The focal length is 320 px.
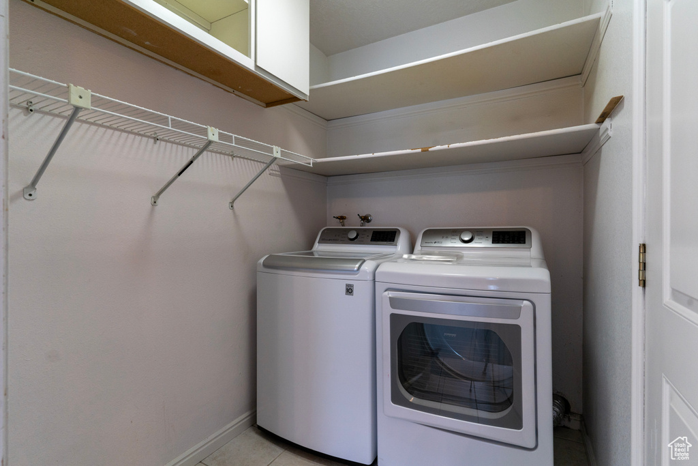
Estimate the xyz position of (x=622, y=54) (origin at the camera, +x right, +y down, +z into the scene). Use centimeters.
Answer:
(86, -56, 101)

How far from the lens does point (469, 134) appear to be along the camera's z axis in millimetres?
2047

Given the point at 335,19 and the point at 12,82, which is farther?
the point at 335,19

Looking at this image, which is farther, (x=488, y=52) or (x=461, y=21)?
(x=461, y=21)

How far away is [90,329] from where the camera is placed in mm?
1173

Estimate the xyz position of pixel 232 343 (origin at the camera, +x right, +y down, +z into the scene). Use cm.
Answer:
(-62, 59, 174)

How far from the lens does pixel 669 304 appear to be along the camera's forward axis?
728 millimetres

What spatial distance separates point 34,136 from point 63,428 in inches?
38.6

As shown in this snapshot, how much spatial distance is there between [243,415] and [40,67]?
176 cm

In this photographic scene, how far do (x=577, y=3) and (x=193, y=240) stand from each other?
7.68ft

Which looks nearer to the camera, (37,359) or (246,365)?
(37,359)

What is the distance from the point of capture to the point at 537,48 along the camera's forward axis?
1.51m

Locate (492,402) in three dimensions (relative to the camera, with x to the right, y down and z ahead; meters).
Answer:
(0.57, 0.67, 1.27)

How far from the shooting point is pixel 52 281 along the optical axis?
1.08 meters

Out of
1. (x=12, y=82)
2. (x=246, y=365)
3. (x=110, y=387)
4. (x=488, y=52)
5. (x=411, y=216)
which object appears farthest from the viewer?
(x=411, y=216)

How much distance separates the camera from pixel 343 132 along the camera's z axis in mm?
2492

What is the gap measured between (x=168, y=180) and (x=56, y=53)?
54 cm

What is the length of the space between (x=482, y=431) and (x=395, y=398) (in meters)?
0.36

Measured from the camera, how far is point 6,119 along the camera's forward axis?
0.44 meters

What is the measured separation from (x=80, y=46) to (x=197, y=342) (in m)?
1.27

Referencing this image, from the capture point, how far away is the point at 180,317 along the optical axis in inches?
58.2

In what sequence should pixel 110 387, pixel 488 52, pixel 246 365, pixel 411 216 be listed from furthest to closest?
pixel 411 216 > pixel 246 365 > pixel 488 52 > pixel 110 387

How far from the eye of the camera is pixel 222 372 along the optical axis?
5.51 feet
